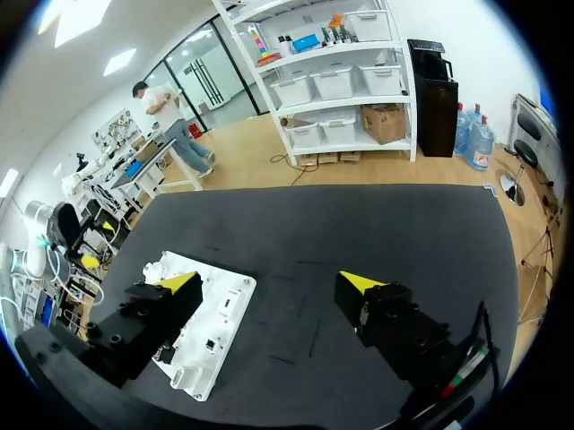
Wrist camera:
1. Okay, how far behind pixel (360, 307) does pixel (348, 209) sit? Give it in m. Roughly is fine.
0.26
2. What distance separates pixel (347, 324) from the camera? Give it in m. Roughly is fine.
0.21
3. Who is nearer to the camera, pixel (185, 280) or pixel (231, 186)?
pixel (185, 280)
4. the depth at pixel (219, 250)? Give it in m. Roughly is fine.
0.39
